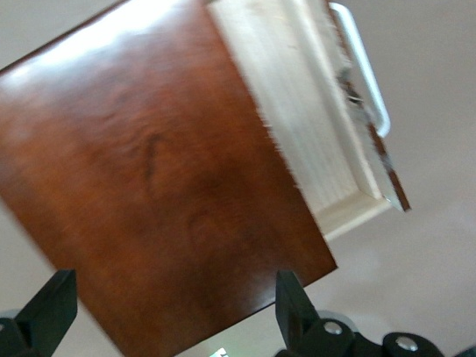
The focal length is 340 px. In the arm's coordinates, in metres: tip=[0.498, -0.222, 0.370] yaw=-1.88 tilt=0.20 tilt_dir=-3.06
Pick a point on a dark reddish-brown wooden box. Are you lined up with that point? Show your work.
Dark reddish-brown wooden box: pixel (143, 164)
Where the gripper would land: (173, 168)
Error right in the image ≈ -0.029 m
Error up in the image ≈ 0.005 m
Image right, in the arm's axes = (cos(yaw), sin(yaw)) = (cos(-1.88), sin(-1.88)) = (-0.304, -0.953)
Image up, in the arm's axes = (-sin(yaw), cos(yaw)) = (0.953, -0.304)
Move = error right · image right + error up · image up = -0.029 · (-0.304, -0.953) + 0.005 · (0.953, -0.304) = (0.014, 0.026) m
Target = tip + move = (0.498, -0.222) + (0.014, 0.026) = (0.512, -0.196) m
Length of the move = √(0.014² + 0.026²) = 0.030 m
Lined up (within 0.02 m)? 0.030 ≥ 0.02, so no
